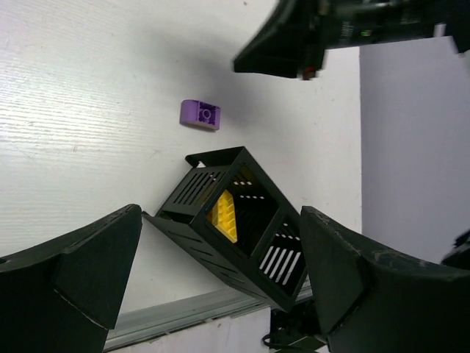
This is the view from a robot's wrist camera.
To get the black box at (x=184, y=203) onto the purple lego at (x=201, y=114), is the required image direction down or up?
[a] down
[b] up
[b]
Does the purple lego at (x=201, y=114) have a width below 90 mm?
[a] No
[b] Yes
[b]
